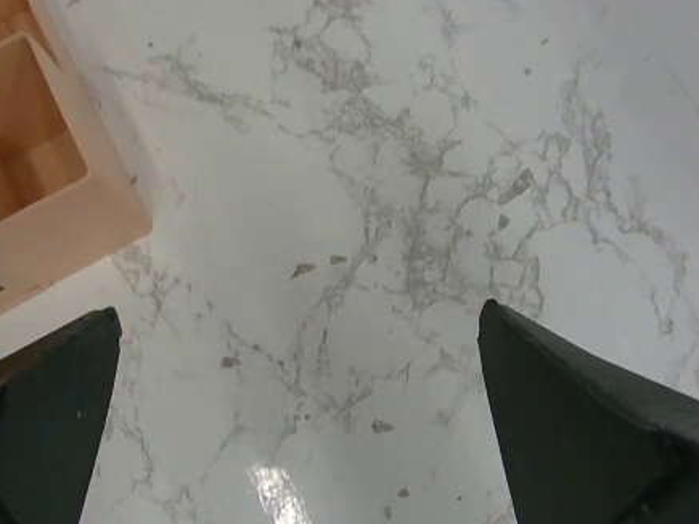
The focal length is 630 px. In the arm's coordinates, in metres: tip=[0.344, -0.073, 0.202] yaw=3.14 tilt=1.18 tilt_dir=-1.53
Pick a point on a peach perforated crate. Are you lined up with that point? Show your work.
Peach perforated crate: at (39, 180)
Where the gripper would land if it went straight down: (339, 384)
Offset right in the picture ~ -0.170 m
Offset up in the picture ~ 0.118 m
Picture right, in the arm's axes = (cos(yaw), sin(yaw)) = (cos(3.14), sin(3.14)) = (-1.000, 0.002)
Picture up, in the arm's axes = (-sin(yaw), cos(yaw)) = (-0.002, -1.000)
Move = offset right * picture right + offset up * picture up = -0.170 * (-1.000, 0.002) + 0.118 * (-0.002, -1.000) = (0.170, -0.118) m
Goal = tip + move = (0.344, -0.073) + (0.170, -0.118) = (0.514, -0.191) m
Distance to move = sqrt(0.170**2 + (-0.118)**2) = 0.207 m
Lined up (within 0.02 m)? 0.207 >= 0.02, so no
